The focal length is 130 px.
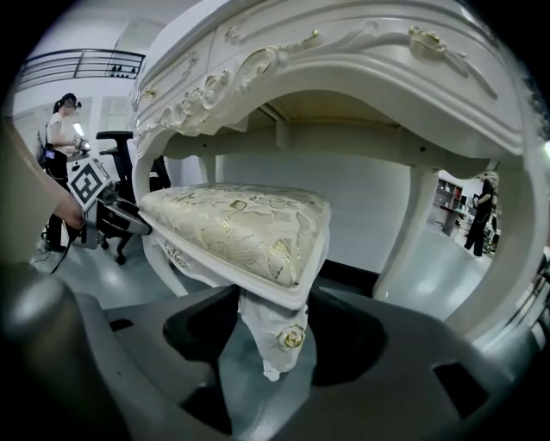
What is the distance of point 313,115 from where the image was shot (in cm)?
29.4

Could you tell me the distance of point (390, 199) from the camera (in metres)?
0.371

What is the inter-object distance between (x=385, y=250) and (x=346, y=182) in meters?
0.318

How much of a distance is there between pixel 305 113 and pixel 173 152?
502 millimetres

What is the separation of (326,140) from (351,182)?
0.586ft

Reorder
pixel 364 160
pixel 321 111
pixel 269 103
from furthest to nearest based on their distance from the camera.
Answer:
pixel 364 160
pixel 321 111
pixel 269 103

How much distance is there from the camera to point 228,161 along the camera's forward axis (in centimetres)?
64.4

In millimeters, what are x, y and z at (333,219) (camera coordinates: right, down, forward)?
(233, -4, 499)

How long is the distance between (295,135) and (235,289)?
1.447ft

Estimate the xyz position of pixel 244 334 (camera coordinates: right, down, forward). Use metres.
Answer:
(-0.095, 0.357, 0.324)

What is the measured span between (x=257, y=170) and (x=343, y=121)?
1.328 ft

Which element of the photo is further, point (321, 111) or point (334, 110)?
point (321, 111)

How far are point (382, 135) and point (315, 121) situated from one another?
0.636 feet

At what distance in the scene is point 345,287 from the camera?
52.1 cm

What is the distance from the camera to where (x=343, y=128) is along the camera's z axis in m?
0.305

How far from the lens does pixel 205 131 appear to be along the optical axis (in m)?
0.154

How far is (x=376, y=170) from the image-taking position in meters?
0.370

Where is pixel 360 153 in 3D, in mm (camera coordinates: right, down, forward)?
(249, -196, 317)

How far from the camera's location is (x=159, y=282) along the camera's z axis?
450 mm

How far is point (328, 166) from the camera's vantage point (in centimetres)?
44.4

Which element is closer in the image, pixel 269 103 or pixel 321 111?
pixel 269 103

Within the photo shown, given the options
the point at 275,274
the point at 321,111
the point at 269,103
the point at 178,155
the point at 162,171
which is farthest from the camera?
the point at 162,171
